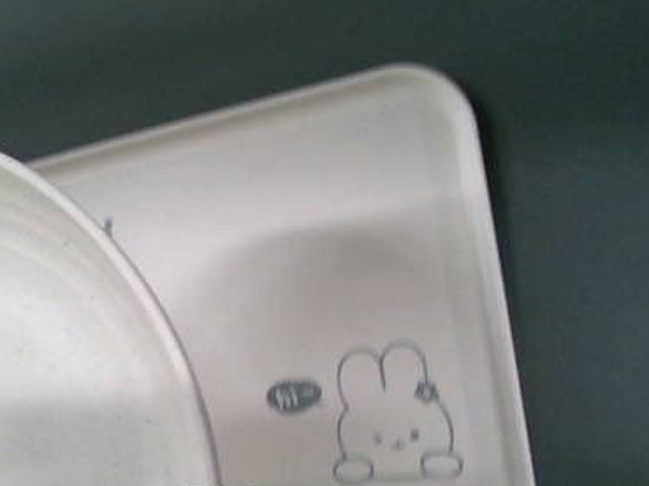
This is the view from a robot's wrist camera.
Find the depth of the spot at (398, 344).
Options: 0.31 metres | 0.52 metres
0.31 metres
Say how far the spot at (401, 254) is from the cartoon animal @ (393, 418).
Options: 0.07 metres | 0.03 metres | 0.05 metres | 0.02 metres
0.07 metres
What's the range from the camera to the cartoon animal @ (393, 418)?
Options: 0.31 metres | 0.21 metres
0.31 metres
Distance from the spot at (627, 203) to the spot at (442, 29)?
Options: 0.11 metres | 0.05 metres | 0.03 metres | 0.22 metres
0.11 metres
